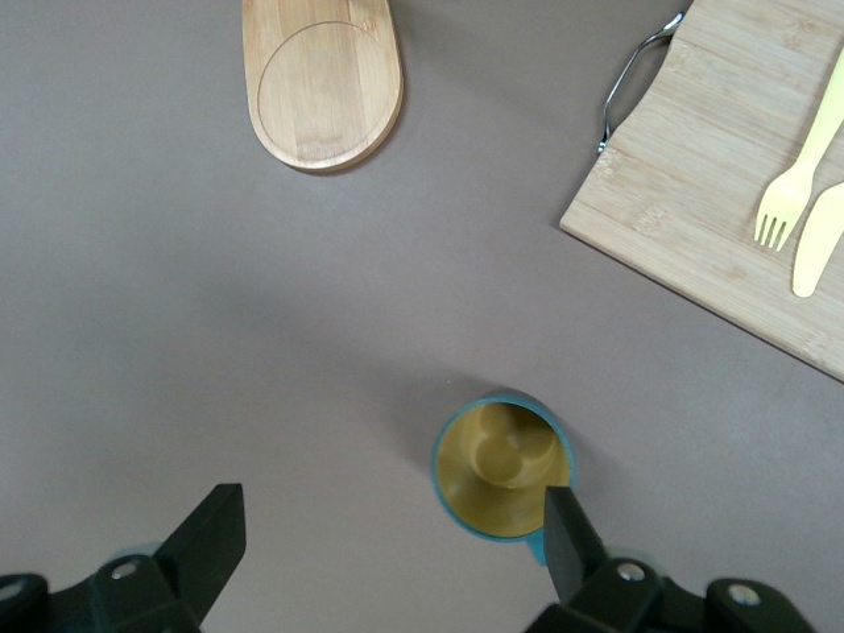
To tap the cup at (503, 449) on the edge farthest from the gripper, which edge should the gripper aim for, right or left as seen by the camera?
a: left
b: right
b

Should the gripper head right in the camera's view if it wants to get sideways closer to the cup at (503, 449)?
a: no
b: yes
b

